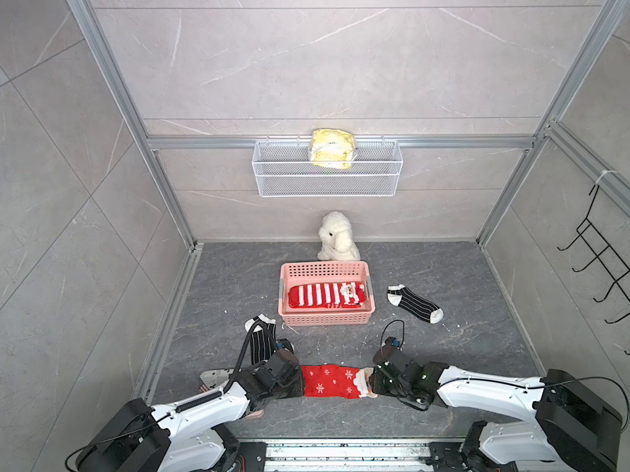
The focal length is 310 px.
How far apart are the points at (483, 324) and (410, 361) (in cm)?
46.0
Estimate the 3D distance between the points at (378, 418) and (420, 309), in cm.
38.0
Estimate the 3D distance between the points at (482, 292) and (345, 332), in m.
0.516
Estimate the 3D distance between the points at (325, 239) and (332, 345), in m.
0.345
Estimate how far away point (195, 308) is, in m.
1.039
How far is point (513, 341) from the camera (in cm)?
95.5
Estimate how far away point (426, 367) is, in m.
0.651
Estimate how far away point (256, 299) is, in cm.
107.5
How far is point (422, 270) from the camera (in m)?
1.136
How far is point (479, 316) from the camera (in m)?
1.016
